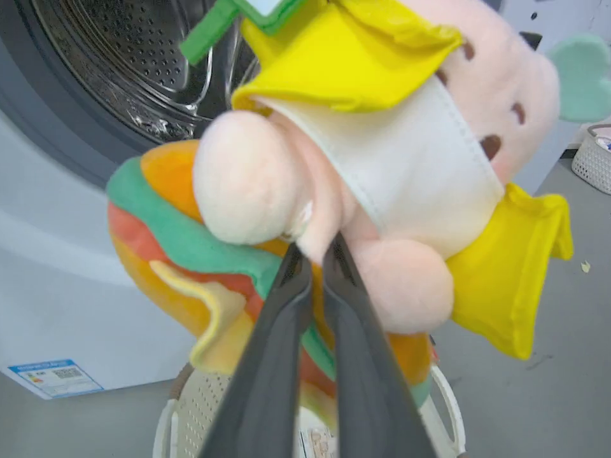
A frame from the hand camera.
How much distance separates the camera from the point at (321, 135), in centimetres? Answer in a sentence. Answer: The camera is separated from the point at (321, 135) by 9.1 centimetres.
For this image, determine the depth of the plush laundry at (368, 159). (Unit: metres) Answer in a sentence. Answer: In this image, the depth of the plush laundry at (368, 159) is roughly 0.093 metres.
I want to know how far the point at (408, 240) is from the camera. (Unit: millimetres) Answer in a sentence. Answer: The z-distance from the camera to the point at (408, 240) is 103 millimetres.
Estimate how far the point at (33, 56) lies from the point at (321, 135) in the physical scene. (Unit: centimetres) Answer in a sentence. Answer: Measured in 3D, the distance from the point at (321, 135) to the point at (33, 56) is 21.7 centimetres.
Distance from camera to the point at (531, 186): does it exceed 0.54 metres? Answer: no
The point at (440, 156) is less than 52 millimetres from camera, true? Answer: no
